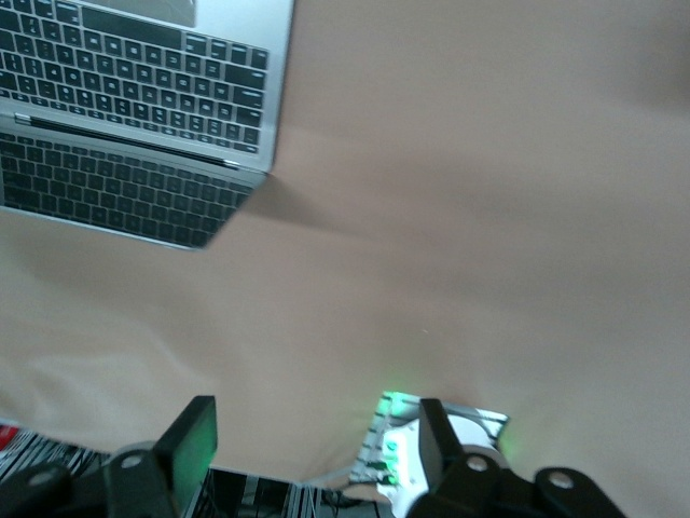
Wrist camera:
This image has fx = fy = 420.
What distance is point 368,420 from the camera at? The camera is 64.3 centimeters from point 368,420.
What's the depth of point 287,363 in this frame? Around 59.1 centimeters.
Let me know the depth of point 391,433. The depth is 63.6 centimeters.
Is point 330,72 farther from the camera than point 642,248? Nope
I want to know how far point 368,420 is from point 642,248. Best guess: 43.7 centimeters.
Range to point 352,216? Estimated at 47.6 centimeters.
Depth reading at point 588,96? Close to 40.5 centimeters.
